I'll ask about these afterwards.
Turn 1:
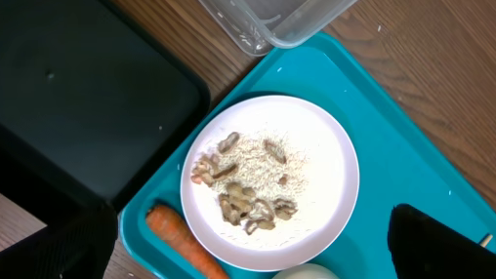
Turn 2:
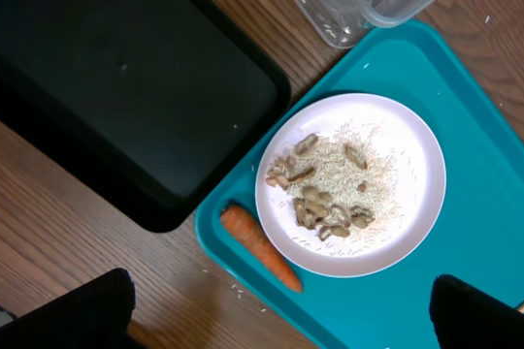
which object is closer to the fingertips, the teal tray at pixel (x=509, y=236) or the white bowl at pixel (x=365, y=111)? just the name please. the white bowl
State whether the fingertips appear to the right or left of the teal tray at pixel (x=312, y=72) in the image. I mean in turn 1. left
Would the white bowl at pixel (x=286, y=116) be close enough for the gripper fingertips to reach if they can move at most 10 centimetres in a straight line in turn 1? no
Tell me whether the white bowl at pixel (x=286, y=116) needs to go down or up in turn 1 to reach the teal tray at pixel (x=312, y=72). up
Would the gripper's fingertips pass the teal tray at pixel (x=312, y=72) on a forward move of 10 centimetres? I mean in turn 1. no
